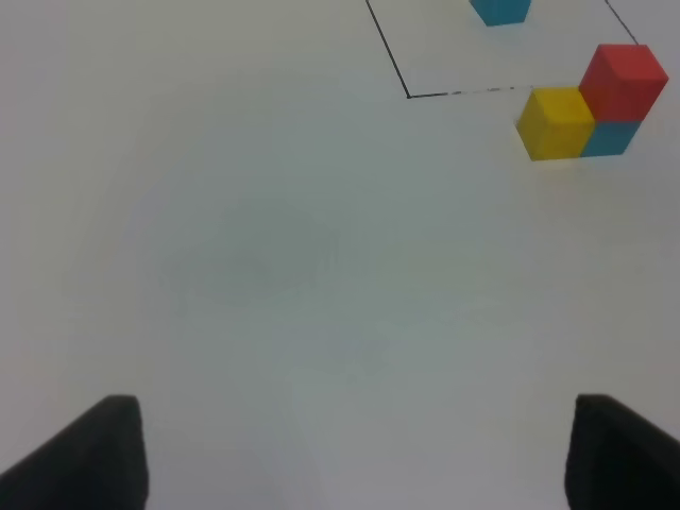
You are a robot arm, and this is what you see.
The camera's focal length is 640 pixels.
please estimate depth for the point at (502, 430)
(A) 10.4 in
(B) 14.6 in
B

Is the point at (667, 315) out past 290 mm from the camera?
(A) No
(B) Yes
B

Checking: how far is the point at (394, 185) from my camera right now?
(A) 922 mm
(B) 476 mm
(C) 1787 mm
B

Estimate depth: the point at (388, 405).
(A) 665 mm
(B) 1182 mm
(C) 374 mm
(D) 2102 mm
C

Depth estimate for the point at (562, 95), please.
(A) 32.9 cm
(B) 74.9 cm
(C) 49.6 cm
C

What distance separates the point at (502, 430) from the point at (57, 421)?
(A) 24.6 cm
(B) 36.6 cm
A

